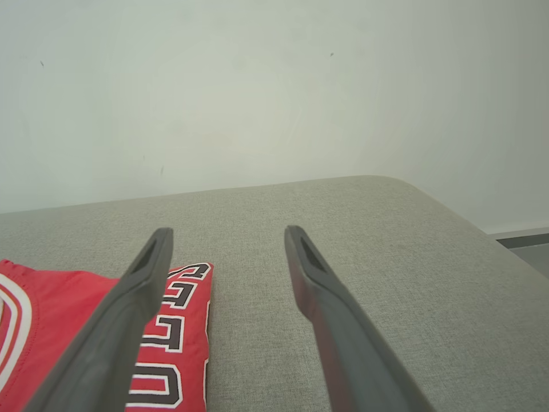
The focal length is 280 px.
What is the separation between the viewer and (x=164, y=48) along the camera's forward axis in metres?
0.544

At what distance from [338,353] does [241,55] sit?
0.612 m

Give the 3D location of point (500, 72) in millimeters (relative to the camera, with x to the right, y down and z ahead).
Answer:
(489, -288, 667)

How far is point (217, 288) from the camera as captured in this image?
10.45 inches

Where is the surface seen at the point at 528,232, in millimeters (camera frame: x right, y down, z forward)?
(718, 75, 849)

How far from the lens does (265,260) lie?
30.5 cm

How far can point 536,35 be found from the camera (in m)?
0.644

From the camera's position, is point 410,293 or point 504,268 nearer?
point 410,293

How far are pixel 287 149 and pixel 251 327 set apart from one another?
1.625 ft

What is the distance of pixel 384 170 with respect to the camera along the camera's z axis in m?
0.722

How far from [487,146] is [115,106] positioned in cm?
86.3

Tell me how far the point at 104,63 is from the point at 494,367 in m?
0.717

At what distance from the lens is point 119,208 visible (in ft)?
1.415

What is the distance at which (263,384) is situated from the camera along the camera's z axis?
0.191 m

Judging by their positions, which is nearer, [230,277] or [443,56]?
[230,277]

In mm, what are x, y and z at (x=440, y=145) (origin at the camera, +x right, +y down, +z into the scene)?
(389, -141, 717)

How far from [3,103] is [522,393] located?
881mm

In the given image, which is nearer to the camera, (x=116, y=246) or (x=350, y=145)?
(x=116, y=246)

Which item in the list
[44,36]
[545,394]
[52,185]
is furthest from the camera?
[52,185]

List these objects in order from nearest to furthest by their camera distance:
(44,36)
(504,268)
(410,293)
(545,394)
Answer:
(545,394) → (410,293) → (504,268) → (44,36)

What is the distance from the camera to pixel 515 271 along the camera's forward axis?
12.01 inches

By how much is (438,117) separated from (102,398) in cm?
79.2

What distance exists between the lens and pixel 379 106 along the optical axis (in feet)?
2.155
